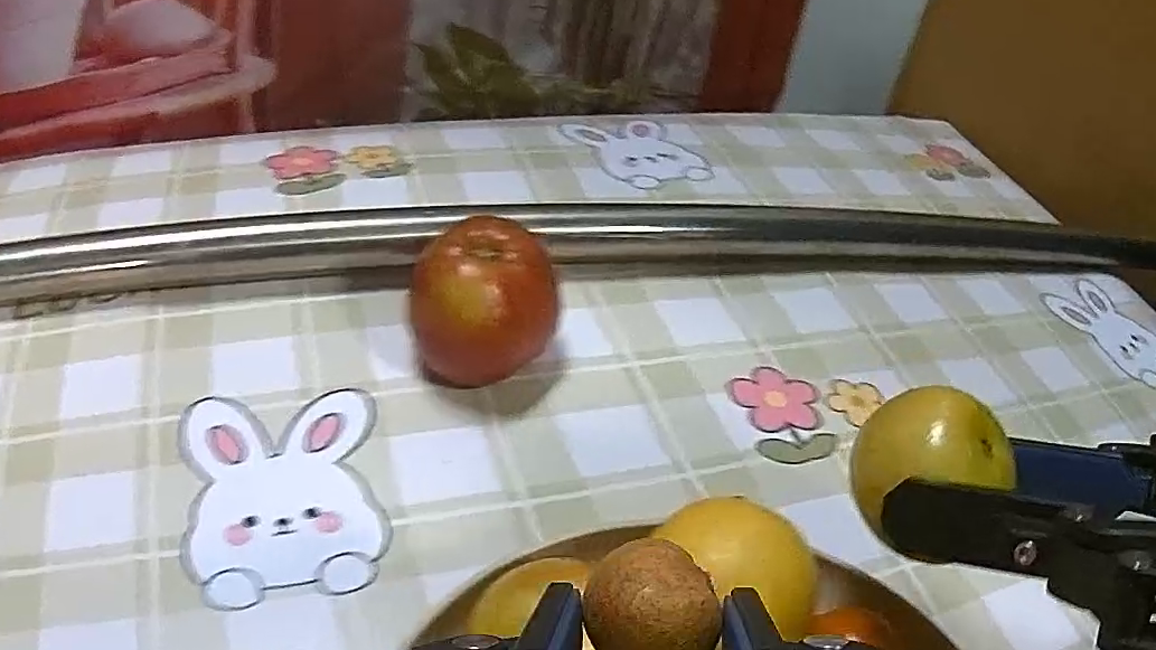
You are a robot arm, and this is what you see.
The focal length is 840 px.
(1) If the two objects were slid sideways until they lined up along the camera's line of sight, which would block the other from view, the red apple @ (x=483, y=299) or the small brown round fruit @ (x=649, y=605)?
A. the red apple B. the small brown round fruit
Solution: B
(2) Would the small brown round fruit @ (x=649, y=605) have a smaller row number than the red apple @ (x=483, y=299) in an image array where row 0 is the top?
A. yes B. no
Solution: B
